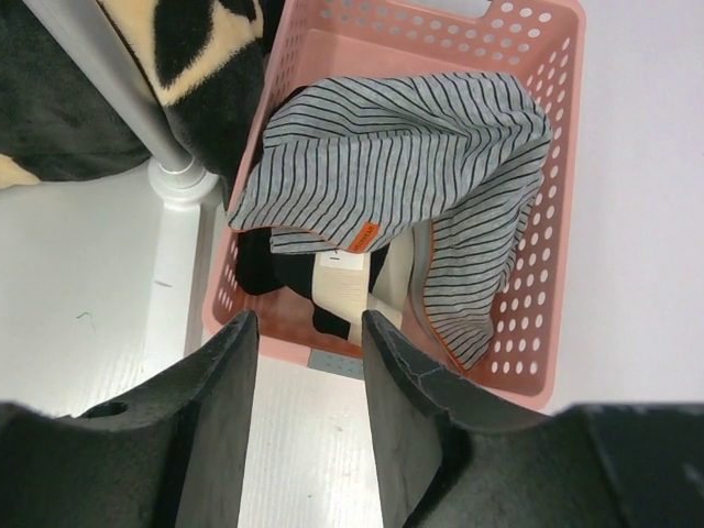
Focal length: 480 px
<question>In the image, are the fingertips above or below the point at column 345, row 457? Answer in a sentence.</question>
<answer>The fingertips appear above the point at column 345, row 457 in the image.</answer>
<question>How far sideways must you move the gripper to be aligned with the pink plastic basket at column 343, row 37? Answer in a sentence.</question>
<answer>Seen from the wrist camera, the pink plastic basket at column 343, row 37 is offset from the fingertips by 1.1 inches right.</answer>
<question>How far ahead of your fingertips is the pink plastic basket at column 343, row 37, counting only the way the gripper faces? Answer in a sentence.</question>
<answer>In the pointing direction, the distance still to close between the jaws and the pink plastic basket at column 343, row 37 is 13.0 inches.</answer>
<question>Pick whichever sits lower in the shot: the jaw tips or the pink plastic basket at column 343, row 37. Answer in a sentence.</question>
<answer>The jaw tips are lower in the shot.</answer>
